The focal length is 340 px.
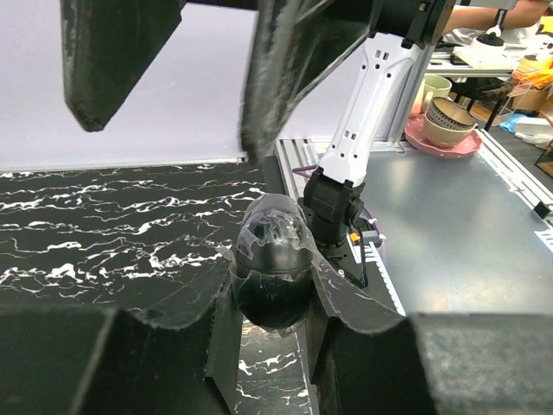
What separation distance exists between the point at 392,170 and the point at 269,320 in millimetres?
731

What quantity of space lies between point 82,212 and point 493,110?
2045 millimetres

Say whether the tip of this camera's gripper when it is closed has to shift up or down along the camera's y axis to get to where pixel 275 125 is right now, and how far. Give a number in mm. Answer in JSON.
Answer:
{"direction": "up", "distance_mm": 42}

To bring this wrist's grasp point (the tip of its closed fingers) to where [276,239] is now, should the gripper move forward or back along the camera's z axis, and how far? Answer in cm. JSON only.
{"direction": "back", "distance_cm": 5.1}

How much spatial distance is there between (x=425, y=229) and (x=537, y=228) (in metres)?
0.237

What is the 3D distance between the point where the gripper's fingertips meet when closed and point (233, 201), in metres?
0.522

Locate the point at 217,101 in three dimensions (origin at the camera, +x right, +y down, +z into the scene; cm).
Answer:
(-13.0, -23.4, 72.0)

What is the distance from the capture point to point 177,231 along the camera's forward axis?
0.601 meters

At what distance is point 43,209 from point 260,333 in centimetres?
46.6

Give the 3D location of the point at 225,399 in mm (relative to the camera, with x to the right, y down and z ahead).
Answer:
(-12, 42, 74)

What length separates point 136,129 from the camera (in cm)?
73.4

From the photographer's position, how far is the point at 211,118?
744 mm

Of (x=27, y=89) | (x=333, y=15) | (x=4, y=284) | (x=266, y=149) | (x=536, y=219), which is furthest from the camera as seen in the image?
(x=536, y=219)

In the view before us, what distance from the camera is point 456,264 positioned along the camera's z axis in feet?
1.938

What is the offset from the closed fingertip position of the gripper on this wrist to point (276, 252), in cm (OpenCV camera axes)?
(0.2, -0.7, -5.2)

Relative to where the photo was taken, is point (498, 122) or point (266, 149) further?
point (498, 122)

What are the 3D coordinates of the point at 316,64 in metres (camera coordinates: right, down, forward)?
(0.013, -0.049, 0.113)

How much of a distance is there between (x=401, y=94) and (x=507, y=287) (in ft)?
1.512

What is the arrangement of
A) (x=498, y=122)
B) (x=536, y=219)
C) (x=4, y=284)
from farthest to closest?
(x=498, y=122) > (x=536, y=219) > (x=4, y=284)

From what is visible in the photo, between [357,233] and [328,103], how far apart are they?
0.334 metres

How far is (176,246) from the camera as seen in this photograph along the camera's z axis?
1.889ft

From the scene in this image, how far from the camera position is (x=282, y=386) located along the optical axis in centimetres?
43.1

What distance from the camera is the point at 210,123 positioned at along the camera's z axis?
2.467 feet

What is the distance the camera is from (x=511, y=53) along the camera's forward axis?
50.61 inches

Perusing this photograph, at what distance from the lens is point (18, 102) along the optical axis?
2.149 ft

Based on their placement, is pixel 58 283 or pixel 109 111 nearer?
pixel 109 111

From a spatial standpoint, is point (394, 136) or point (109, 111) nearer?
point (109, 111)
